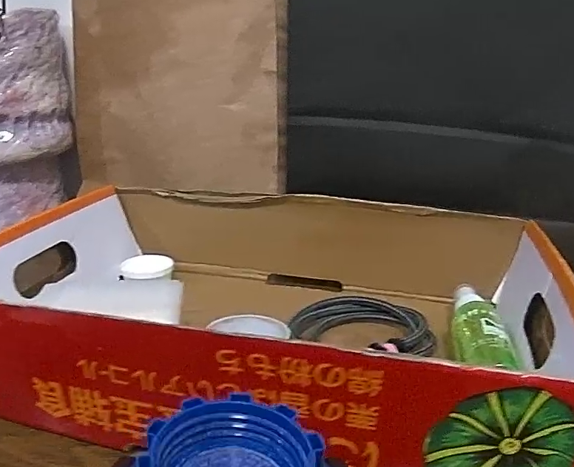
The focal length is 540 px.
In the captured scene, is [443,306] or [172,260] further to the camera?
[172,260]

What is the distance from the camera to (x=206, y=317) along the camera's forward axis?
1.208ft

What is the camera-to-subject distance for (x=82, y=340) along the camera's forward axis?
206 mm

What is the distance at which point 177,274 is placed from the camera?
43.9 cm

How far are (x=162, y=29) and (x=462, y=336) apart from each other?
365 mm

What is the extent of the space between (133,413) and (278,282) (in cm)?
22.4

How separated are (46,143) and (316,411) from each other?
15.83 inches

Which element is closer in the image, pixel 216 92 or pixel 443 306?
pixel 443 306

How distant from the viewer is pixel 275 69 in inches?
18.32

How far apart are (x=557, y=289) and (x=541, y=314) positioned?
19 millimetres

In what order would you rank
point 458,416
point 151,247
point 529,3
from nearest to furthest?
point 458,416
point 529,3
point 151,247

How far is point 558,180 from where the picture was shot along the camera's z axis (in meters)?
0.40

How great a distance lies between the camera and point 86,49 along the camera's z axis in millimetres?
500

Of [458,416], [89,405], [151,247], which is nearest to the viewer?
[458,416]

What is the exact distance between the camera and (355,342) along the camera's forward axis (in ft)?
1.10

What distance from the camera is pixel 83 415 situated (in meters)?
0.22

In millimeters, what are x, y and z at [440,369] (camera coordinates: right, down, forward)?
(51, 43, 171)

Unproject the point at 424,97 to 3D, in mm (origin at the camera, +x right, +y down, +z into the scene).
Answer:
(105, -106, 405)

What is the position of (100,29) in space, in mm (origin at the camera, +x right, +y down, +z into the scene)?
(-173, -205, 490)

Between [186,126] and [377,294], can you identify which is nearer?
[377,294]

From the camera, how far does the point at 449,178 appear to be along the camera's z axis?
416 millimetres

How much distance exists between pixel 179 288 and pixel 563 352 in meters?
0.20

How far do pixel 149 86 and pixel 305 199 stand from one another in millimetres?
190
